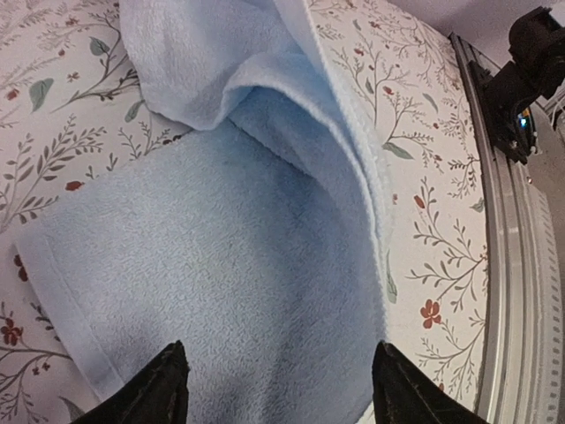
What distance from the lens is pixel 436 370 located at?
0.146 metres

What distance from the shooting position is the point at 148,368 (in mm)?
72

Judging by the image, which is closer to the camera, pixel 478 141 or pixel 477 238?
pixel 477 238

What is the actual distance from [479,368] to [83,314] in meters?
0.237

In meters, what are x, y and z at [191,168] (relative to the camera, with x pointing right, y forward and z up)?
(-0.048, 0.158, 0.021)

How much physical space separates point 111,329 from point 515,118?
46.2 centimetres

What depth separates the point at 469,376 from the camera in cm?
14.9

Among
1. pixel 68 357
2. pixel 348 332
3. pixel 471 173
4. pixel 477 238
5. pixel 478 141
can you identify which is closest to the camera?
pixel 68 357

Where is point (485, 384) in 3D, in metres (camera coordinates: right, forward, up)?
(0.141, 0.149, -0.122)

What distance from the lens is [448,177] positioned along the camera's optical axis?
22.4 cm

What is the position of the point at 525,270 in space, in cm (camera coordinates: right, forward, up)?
(22.4, 20.7, -5.8)

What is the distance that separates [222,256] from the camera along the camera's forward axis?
14.2 centimetres

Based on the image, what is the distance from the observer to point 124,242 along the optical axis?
0.131m

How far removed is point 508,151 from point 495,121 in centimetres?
4.2

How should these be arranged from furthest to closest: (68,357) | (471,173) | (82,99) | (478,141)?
(478,141), (471,173), (82,99), (68,357)

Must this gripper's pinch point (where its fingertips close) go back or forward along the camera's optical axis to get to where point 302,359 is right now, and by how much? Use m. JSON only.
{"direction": "forward", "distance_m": 0.035}

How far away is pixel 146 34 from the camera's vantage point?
14.8cm

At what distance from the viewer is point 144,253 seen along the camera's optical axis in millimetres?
132

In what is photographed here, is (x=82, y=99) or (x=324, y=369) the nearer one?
(x=324, y=369)

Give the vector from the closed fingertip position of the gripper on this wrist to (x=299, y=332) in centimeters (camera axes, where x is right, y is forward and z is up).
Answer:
(0.9, 4.1, -0.7)

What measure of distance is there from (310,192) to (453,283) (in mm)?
118

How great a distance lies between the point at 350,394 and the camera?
0.122 metres

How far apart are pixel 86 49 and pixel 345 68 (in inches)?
8.71

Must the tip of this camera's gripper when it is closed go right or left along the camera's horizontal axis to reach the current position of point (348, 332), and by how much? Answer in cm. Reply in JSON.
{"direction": "right", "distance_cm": 3.4}

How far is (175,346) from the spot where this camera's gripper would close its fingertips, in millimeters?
36

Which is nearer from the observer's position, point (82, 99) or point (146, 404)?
point (146, 404)
